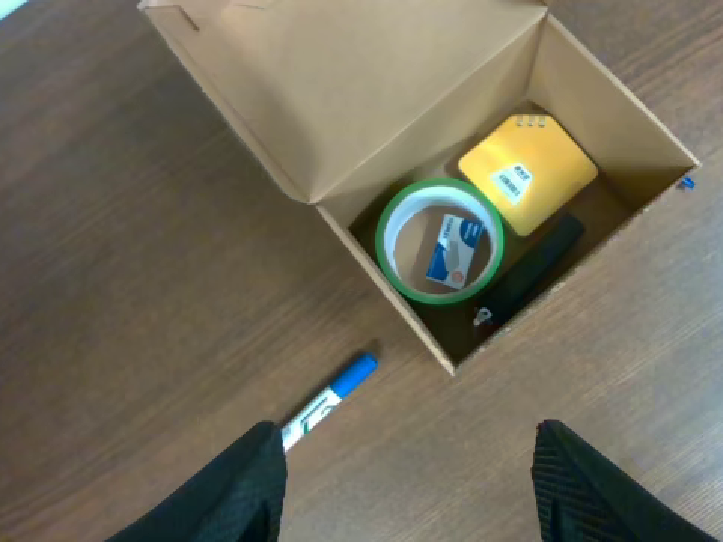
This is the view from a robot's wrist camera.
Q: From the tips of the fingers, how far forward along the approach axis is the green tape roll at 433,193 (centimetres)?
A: 27.4
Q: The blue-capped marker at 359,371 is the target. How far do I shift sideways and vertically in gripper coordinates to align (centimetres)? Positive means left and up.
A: [+4.2, -15.9]
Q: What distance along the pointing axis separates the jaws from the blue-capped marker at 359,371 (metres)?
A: 0.230
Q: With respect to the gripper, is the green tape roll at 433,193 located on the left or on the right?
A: right
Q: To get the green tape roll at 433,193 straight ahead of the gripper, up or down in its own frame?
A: down
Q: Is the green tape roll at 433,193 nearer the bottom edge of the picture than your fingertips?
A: no
